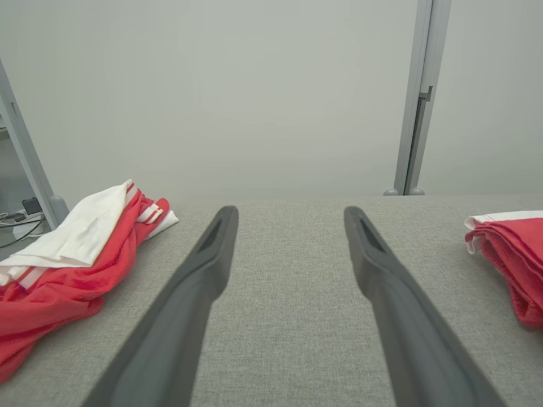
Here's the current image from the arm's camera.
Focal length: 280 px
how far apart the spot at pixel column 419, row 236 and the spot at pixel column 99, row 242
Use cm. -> 34.8 cm.
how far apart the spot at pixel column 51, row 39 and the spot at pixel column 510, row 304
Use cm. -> 94.5 cm.
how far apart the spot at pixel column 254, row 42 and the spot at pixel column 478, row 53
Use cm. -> 49.0 cm.
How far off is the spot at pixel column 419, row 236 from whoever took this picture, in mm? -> 316 mm.
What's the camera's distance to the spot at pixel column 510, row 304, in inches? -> 8.5 in.
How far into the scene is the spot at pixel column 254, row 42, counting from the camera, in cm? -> 59.3 cm.
